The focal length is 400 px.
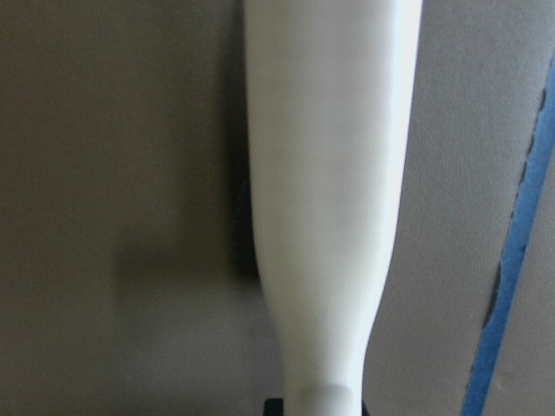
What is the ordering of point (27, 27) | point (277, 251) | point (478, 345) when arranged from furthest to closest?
point (478, 345), point (27, 27), point (277, 251)

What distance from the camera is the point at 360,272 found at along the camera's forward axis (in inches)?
4.35

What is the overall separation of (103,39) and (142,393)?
138mm

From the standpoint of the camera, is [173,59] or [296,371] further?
[173,59]

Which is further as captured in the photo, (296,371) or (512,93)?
(512,93)

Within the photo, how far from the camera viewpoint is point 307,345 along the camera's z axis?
0.11 m

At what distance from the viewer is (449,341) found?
170mm

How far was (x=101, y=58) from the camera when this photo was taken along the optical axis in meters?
0.14

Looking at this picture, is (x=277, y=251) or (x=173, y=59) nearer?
(x=277, y=251)

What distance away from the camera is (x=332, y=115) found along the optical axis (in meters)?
0.10

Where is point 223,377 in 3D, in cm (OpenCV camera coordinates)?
(-2.3, 7.0, 16.5)

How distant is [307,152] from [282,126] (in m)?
0.01

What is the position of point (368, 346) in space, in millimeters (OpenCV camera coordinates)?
(38, 58, 168)

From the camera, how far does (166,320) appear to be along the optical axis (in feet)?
0.52

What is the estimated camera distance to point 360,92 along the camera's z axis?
0.10 meters

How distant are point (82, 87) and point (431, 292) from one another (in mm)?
157

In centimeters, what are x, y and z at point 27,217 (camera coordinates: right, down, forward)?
(-9.4, 0.4, 15.0)

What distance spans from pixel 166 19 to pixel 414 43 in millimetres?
87

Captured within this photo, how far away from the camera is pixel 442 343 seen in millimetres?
170

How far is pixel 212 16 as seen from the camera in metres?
0.14

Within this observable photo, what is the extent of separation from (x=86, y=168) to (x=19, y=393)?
3.75 inches

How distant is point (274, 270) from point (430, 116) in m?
0.09

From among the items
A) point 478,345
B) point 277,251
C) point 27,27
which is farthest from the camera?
point 478,345
